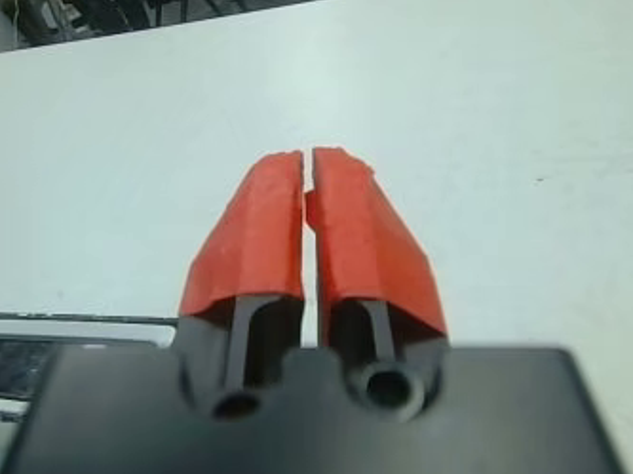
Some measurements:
What is the Euclidean distance between the point at (402, 75) and the point at (407, 172), in millimetres? A rough figure will do. 178 mm
I want to know how far the point at (590, 160) is from the point at (430, 63). [millimetres] A rough figure will do. 222 mm
Please give distance of the point at (428, 197) from the point at (223, 164). [millimetres] A rough figure will do. 154 mm
What distance separates the point at (428, 197) from the camera, in millimetres? A rough figure will do. 289 mm
For this image, determine the depth of the point at (590, 160). [millimetres] A rough figure will do. 287 mm
Relative to the camera, is the point at (211, 98) farther off than the point at (223, 164)? (Y/N) Y
Give me the range from the camera to the point at (402, 75). [millimetres] A rough figure will do. 466 mm
Please compare the point at (407, 172) and the point at (430, 63) and say which is nearer to the camera. the point at (407, 172)
